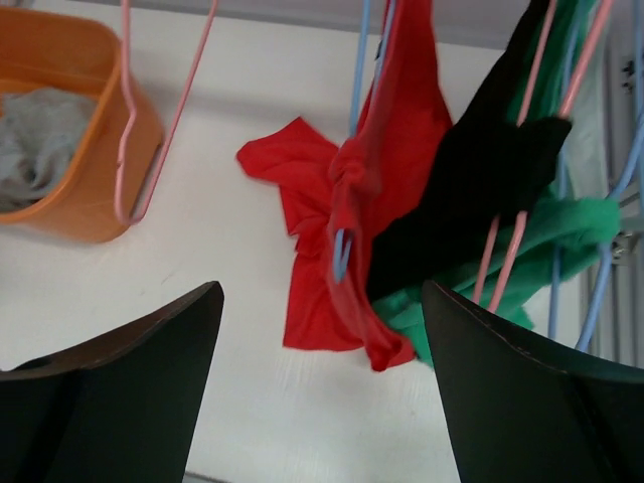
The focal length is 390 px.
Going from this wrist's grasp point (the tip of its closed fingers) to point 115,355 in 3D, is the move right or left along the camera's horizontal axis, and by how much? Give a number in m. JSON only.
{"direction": "left", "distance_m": 0.041}

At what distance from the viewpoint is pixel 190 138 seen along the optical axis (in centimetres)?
62.4

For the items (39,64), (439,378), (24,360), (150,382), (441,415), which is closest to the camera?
(150,382)

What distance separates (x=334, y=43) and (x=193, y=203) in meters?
0.360

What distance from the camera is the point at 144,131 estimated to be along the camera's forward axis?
556 mm

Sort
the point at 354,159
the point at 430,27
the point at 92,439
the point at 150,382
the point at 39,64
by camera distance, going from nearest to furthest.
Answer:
1. the point at 92,439
2. the point at 150,382
3. the point at 354,159
4. the point at 430,27
5. the point at 39,64

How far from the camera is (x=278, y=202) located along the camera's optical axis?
0.582 m

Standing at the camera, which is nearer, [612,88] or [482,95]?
[482,95]

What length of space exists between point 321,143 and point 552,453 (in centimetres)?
56.0

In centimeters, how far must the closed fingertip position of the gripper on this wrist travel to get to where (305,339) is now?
38.3

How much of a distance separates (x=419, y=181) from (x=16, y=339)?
23.19 inches

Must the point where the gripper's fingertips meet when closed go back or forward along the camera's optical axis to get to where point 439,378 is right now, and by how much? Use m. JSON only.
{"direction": "back", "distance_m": 0.018}

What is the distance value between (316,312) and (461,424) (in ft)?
1.375

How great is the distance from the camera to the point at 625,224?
46.4 centimetres

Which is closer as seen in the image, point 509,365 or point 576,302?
point 509,365

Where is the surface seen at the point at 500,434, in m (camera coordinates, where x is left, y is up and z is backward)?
(-0.039, -0.041, -0.086)

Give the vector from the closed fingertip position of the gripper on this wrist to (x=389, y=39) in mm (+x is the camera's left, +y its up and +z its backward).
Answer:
(-48, 161, -120)

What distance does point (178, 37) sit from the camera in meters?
0.688

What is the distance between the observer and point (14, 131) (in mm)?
554

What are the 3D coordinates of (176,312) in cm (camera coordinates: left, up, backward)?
(4.1, -1.8, -11.0)

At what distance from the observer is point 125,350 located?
8.4 centimetres

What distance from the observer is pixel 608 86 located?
1.903ft

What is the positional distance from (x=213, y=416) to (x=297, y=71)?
0.537 m

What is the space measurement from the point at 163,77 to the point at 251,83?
15.3 cm

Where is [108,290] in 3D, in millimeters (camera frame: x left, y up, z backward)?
(308, -63, -559)

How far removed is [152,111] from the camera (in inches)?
22.61

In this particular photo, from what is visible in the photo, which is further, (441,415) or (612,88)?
(612,88)
